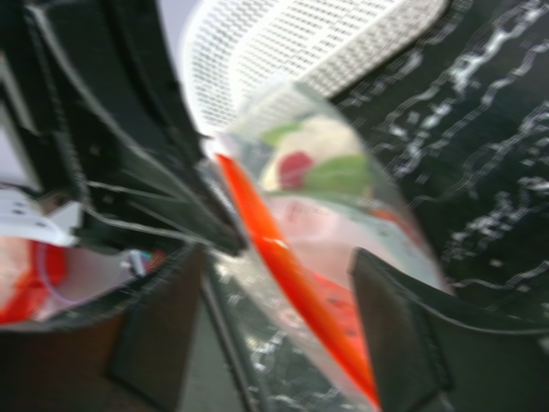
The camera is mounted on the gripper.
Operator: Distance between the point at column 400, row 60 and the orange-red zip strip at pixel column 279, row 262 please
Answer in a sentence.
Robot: Going straight from the point at column 400, row 60 to the orange-red zip strip at pixel column 279, row 262 covers 333 millimeters.
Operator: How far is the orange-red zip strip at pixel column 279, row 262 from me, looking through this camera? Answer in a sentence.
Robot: From where the picture was taken, the orange-red zip strip at pixel column 279, row 262 is about 145 millimeters away.
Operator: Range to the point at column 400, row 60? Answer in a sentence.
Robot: The point at column 400, row 60 has a depth from the camera of 379 millimeters.
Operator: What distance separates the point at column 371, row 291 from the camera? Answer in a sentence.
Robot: The camera sees the point at column 371, row 291 at a depth of 115 millimeters.
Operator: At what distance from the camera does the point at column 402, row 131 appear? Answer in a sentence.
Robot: The range from the camera to the point at column 402, row 131 is 362 millimeters.
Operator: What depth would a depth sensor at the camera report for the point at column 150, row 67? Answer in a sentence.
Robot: From where the picture was taken, the point at column 150, row 67 is about 140 millimeters away.
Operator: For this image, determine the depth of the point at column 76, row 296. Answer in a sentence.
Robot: The point at column 76, row 296 sits 727 millimeters from the camera.
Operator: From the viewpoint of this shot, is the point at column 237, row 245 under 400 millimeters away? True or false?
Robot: True
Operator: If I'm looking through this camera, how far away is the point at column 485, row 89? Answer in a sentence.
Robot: Relative to the camera, the point at column 485, row 89 sits at a depth of 320 millimeters.
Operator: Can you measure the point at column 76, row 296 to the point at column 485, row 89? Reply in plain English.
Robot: Straight-line distance, the point at column 76, row 296 to the point at column 485, row 89: 817 millimeters.
